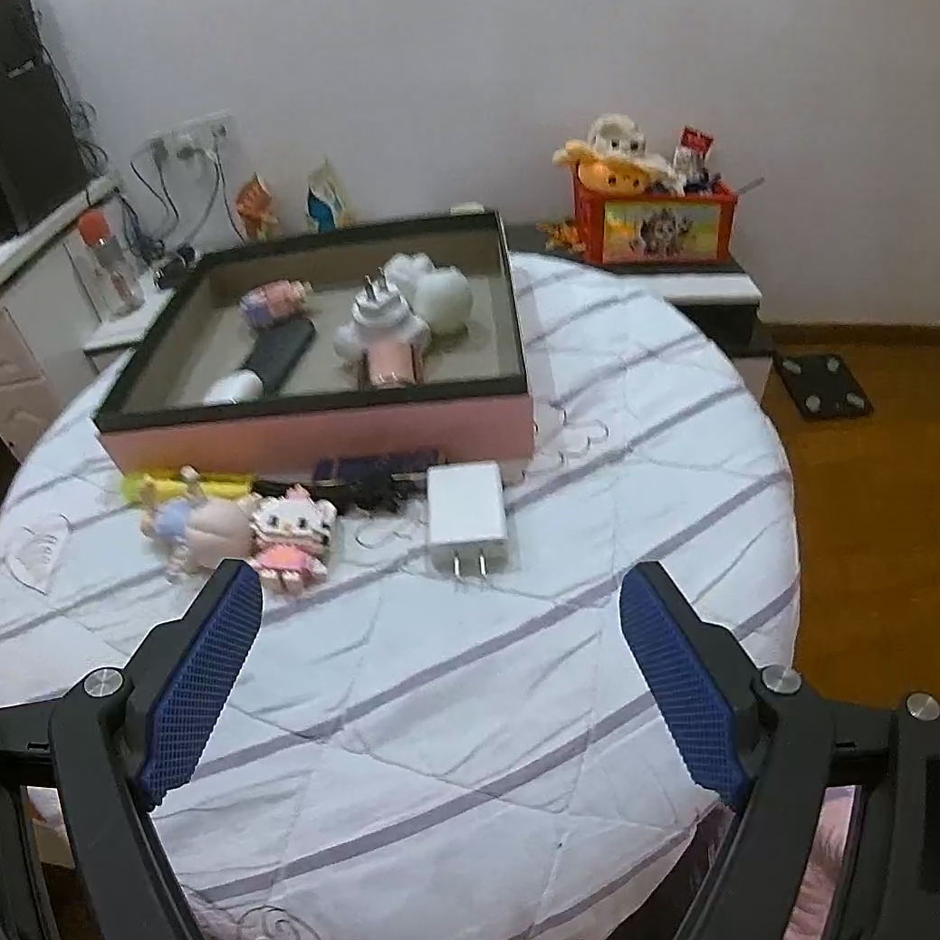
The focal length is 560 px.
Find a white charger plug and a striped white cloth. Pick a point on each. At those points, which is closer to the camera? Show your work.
White charger plug: pixel (466, 513), depth: about 27.9 cm
Striped white cloth: pixel (448, 691), depth: about 22.7 cm
Depths: 22.7 < 27.9
Closer to the camera: striped white cloth
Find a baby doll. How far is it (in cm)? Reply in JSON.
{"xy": [195, 523], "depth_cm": 28.0}
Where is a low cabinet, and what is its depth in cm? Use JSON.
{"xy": [685, 284], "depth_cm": 101.5}
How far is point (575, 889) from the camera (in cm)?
15.8
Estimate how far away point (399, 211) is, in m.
1.285
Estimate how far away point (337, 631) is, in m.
0.258
